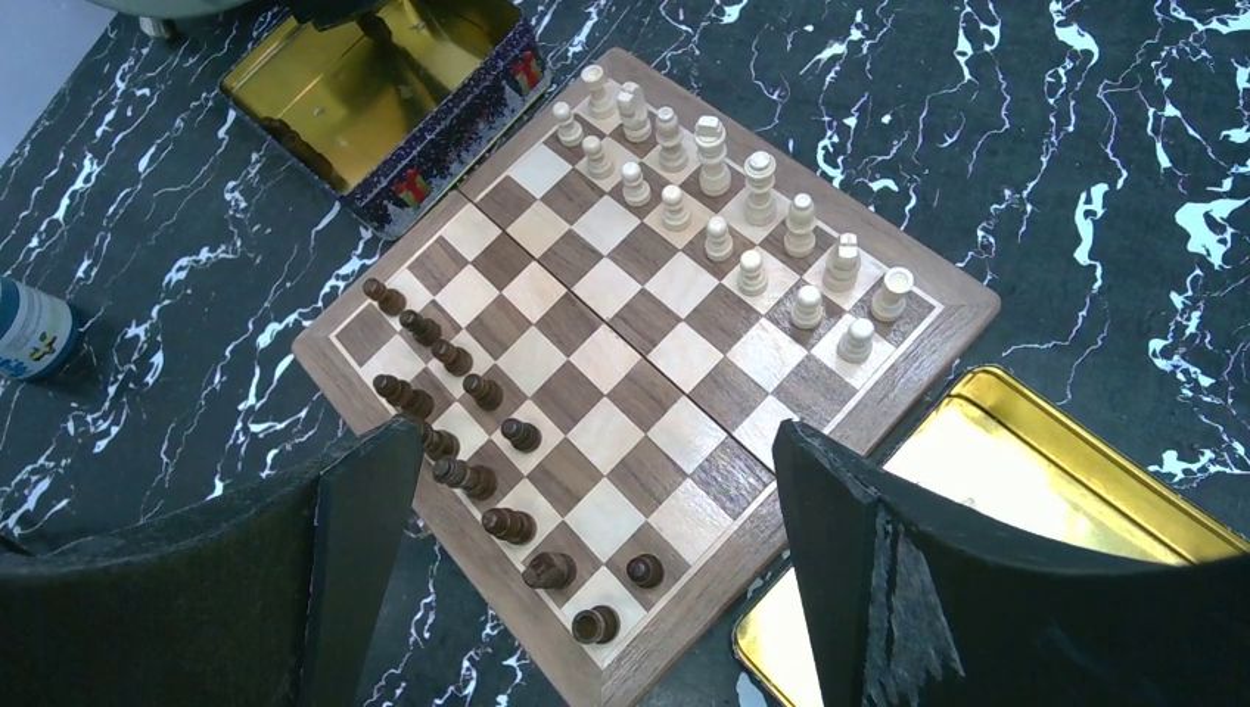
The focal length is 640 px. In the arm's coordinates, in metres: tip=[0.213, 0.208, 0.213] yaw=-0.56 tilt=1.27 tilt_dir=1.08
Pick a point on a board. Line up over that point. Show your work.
Board: at (658, 367)
Where the gripper would land: (690, 529)
Error right in the image ≈ -0.012 m
Error up in the image ≈ 0.083 m
Image right, in the arm's axes = (cos(yaw), sin(yaw)) = (cos(-0.56), sin(-0.56)) = (0.847, -0.531)
Image up, in the arm's axes = (-sin(yaw), cos(yaw)) = (0.531, 0.847)
Move = error right * image right + error up * image up = -0.012 * (0.847, -0.531) + 0.083 * (0.531, 0.847) = (0.034, 0.077) m
New position = tip + move = (0.213, 0.208) + (0.034, 0.077) = (0.247, 0.285) m
Distance to move = sqrt(0.034^2 + 0.077^2) = 0.084 m
Already lined up (within 0.02 m)? 0.084 >= 0.02, so no
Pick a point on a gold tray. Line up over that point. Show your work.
Gold tray: at (1031, 470)
Where the gripper would land: (690, 529)
Error right in the image ≈ 0.162 m
Error up in the image ≈ 0.024 m
Image right, in the arm's axes = (cos(yaw), sin(yaw)) = (cos(-0.56), sin(-0.56)) = (0.847, -0.531)
Image up, in the arm's axes = (-sin(yaw), cos(yaw)) = (0.531, 0.847)
Move = error right * image right + error up * image up = 0.162 * (0.847, -0.531) + 0.024 * (0.531, 0.847) = (0.150, -0.066) m
New position = tip + move = (0.213, 0.208) + (0.150, -0.066) = (0.363, 0.142) m
Distance to move = sqrt(0.150^2 + (-0.066)^2) = 0.164 m
Already lined up (within 0.02 m)? 0.164 >= 0.02, so no
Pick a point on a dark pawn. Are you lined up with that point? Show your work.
Dark pawn: at (518, 430)
Where the gripper would land: (690, 529)
Error right in the image ≈ -0.082 m
Error up in the image ≈ 0.049 m
Image right, in the arm's axes = (cos(yaw), sin(yaw)) = (cos(-0.56), sin(-0.56)) = (0.847, -0.531)
Image up, in the arm's axes = (-sin(yaw), cos(yaw)) = (0.531, 0.847)
Move = error right * image right + error up * image up = -0.082 * (0.847, -0.531) + 0.049 * (0.531, 0.847) = (-0.043, 0.085) m
New position = tip + move = (0.213, 0.208) + (-0.043, 0.085) = (0.170, 0.293) m
Distance to move = sqrt((-0.043)^2 + 0.085^2) = 0.095 m
Lined up (within 0.02 m)? 0.095 >= 0.02, so no
